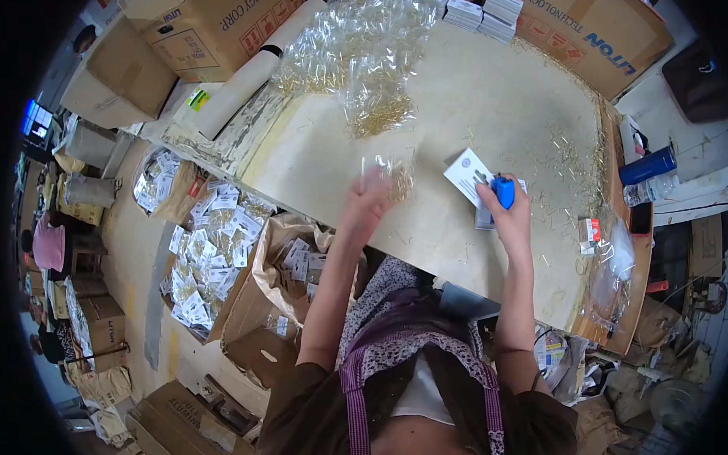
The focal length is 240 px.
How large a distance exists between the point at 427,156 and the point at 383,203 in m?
0.140

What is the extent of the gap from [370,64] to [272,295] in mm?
621

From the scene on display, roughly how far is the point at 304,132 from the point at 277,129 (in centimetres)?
6.5

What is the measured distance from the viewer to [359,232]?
0.370 meters

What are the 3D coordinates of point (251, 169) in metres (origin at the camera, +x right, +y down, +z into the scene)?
(-0.236, -0.121, 0.458)

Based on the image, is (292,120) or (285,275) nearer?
(292,120)

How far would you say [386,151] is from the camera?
0.436m

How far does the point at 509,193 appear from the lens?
0.920 feet

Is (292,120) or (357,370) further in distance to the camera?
(292,120)

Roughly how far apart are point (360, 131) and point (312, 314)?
0.342 m

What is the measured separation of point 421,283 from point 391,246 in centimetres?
23.8

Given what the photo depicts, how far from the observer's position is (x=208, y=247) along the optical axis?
2.205ft

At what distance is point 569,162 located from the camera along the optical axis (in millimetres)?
408

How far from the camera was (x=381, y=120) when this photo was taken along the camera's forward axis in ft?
1.416

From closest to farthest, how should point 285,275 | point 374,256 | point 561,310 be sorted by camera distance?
point 561,310
point 374,256
point 285,275

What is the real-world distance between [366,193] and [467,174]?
155 millimetres

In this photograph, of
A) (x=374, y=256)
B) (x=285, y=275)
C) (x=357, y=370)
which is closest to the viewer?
(x=357, y=370)

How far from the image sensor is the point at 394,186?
37.4 cm

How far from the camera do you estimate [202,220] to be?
69.7 centimetres

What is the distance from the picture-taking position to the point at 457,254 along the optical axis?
1.326 feet

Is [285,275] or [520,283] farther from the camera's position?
[285,275]

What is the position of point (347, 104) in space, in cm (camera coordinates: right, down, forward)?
(-3.6, -24.2, 43.4)

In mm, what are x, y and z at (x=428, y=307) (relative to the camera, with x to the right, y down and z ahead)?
(148, 187, 530)
